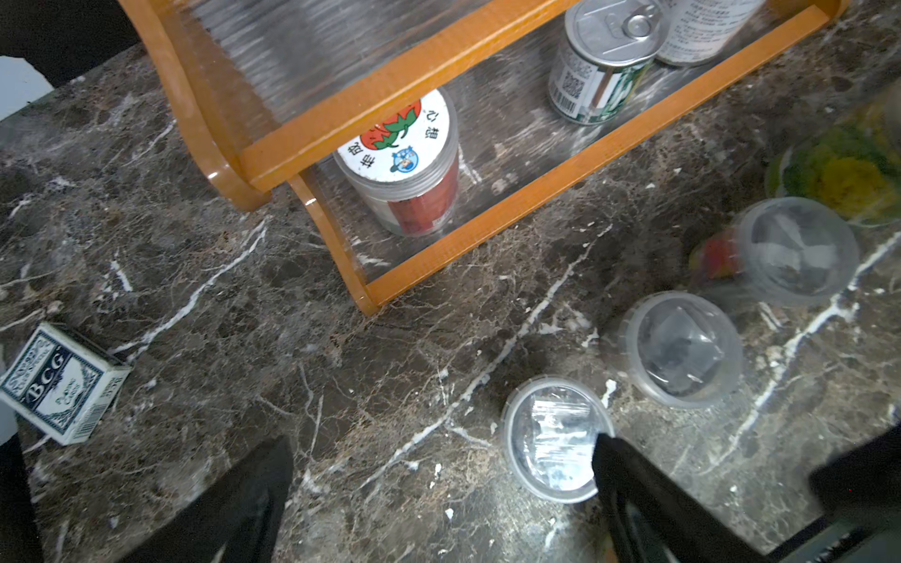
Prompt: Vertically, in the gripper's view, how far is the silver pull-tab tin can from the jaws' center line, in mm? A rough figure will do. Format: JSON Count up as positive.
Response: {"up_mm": 128}

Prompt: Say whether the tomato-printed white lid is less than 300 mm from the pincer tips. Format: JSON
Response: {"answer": true}

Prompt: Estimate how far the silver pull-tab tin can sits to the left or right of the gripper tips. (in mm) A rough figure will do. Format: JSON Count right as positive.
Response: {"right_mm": 127}

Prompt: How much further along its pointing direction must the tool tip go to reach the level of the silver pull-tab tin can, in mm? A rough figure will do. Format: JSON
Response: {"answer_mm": 217}

